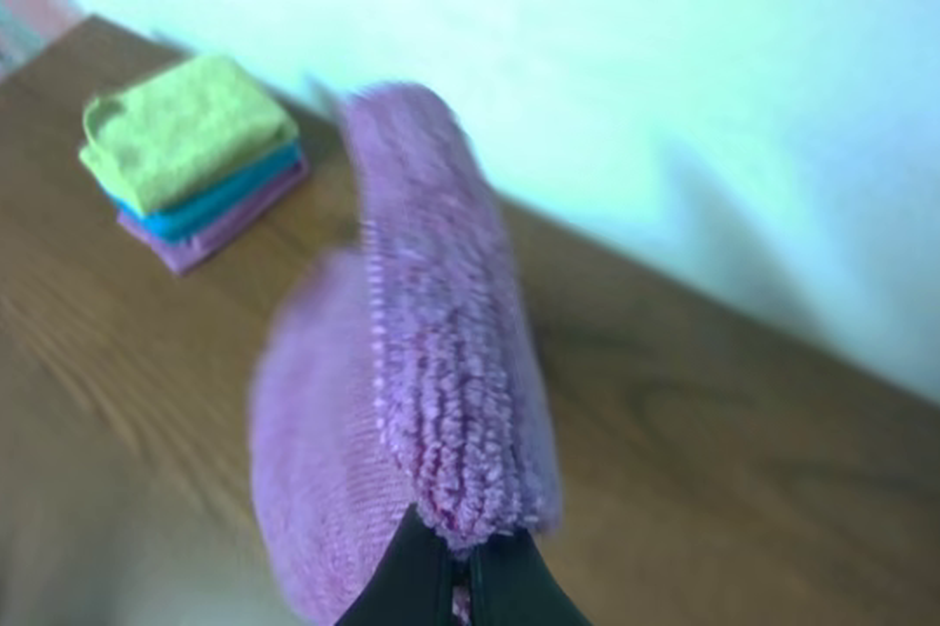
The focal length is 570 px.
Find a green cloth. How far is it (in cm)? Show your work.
Location: (176, 131)
Endpoints: (93, 172), (261, 88)
Apparent span = sqrt((261 - 93)^2 + (172 - 88)^2) = 188 px
Actual span ≈ 15.3 cm
Depth = focal length * actual span / apparent span = 570 * 15.3 / 188 = 46.4 cm
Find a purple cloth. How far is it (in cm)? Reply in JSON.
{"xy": [181, 254], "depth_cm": 49.6}
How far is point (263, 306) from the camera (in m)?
0.484
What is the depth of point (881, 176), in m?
0.311
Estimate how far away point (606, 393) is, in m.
0.419
